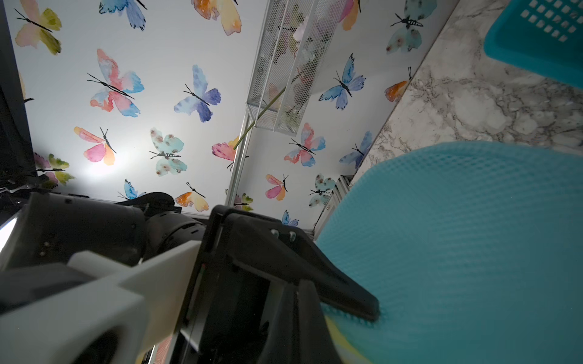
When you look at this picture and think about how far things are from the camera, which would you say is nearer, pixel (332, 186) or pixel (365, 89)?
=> pixel (365, 89)
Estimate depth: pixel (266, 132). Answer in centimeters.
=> roughly 65.3 cm
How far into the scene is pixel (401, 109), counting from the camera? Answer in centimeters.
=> roughly 55.2 cm
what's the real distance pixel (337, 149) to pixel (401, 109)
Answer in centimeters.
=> roughly 22.9 cm
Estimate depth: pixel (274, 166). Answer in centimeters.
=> roughly 72.4 cm
